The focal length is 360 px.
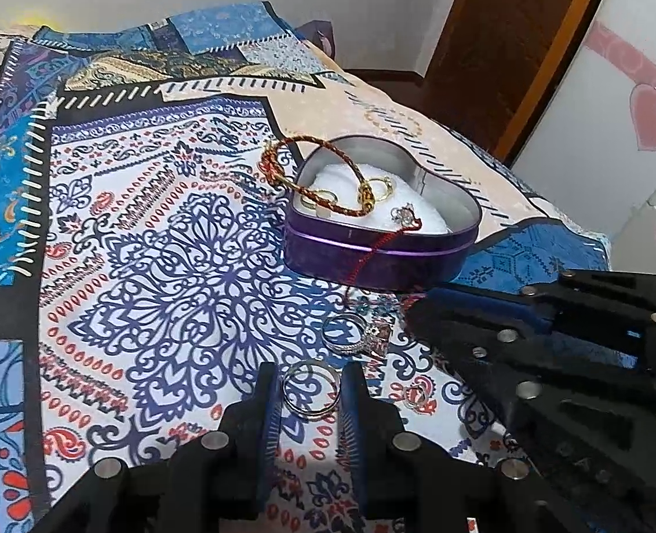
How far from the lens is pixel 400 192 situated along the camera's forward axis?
20.0 cm

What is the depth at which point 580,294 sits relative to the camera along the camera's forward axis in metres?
0.124

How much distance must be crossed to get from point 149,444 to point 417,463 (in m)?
0.077

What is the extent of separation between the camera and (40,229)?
14.8cm

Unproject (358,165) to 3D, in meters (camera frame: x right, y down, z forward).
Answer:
(0.019, -0.063, 0.216)

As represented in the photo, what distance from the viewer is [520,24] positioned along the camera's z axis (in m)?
1.285

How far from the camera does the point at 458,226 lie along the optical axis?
0.182 metres

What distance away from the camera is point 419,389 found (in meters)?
0.138

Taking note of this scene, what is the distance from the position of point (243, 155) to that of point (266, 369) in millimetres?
162

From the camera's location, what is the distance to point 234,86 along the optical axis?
25.6 centimetres

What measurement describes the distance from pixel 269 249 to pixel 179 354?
0.240 ft

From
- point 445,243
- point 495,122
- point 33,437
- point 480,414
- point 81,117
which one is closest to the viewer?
point 33,437

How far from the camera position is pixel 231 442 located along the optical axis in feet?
0.243

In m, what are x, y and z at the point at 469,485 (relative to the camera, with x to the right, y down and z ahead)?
(0.032, 0.048, 0.064)

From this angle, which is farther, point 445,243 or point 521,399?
point 445,243

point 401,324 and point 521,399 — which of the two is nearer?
point 521,399

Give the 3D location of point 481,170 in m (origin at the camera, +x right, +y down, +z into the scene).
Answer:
(0.127, -0.080, 0.268)

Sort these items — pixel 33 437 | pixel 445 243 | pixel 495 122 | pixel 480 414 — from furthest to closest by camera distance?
1. pixel 495 122
2. pixel 445 243
3. pixel 480 414
4. pixel 33 437

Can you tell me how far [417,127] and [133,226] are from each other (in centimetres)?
24.9

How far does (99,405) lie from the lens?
0.306 feet

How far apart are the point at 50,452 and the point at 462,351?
0.485ft

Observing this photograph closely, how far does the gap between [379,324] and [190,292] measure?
8.5 cm

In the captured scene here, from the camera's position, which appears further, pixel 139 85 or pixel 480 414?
pixel 139 85
